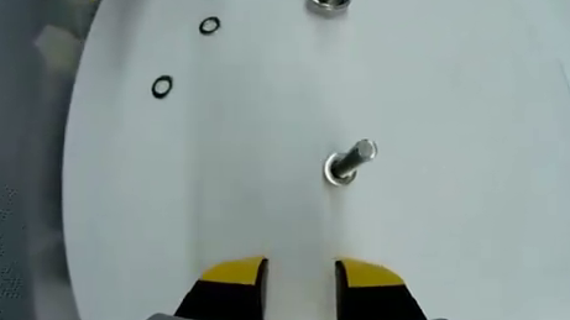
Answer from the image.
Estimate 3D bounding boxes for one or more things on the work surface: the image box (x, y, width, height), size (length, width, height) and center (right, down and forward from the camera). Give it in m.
- silver metal bolt: [324, 140, 53, 45], [0.018, 0.016, 0.060], [0.033, 0.000, 0.131] m

